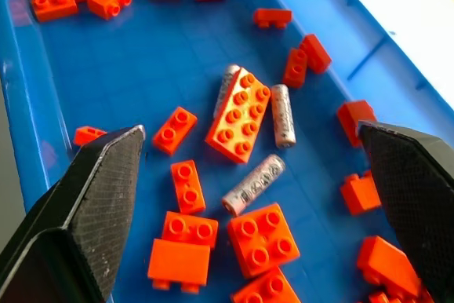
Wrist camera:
Query: Kindly provide the distance between the orange brick at (233,132) and the small silver-grey metal battery at (266,173).
Result: approx. 1.3 inches
Query: Kindly provide the distance between the silver battery at (231,69) and the blue bin at (78,71).
Result: approx. 4.3 inches
Query: Width of the small silver-grey metal battery at (266,173) please.
Result: approx. 0.5 inches
Query: How far away does the orange brick at (233,132) sit from the point where this was shot?
Result: approx. 7.6 inches
Query: farther from camera: the silver battery at (231,69) or the small silver-grey metal battery at (266,173)?
Result: the silver battery
